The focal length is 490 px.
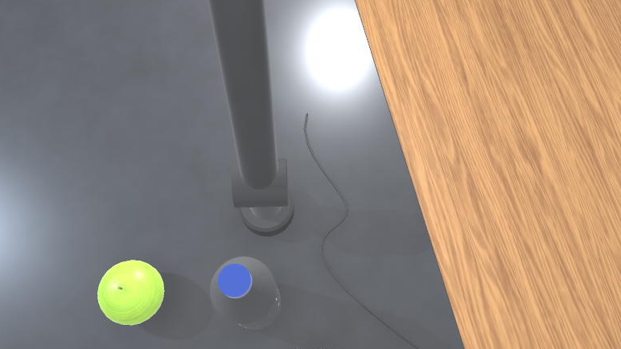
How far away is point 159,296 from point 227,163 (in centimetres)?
21.0

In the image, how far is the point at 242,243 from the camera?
0.672 meters

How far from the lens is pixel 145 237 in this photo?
67.2 centimetres

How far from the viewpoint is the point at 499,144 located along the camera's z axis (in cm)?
145.2

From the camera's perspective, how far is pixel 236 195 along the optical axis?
550mm

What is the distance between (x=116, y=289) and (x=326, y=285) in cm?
26.5

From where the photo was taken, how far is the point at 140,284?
583 mm

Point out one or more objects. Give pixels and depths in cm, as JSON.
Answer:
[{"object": "bottle", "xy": [247, 299], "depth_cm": 46.6}]

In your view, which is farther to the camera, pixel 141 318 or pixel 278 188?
pixel 141 318

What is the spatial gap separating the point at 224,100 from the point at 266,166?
0.868ft

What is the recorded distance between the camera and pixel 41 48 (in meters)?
0.775

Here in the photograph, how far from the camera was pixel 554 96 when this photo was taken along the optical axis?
150.8 centimetres

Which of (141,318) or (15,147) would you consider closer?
(141,318)

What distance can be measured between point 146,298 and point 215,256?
4.42 inches

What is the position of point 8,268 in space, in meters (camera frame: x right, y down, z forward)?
(-0.411, 0.127, 0.654)

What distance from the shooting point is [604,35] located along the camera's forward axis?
158.6 cm

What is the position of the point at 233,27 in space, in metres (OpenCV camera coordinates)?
(-0.058, -0.111, 0.374)

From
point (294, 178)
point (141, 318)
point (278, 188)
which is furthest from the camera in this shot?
point (294, 178)
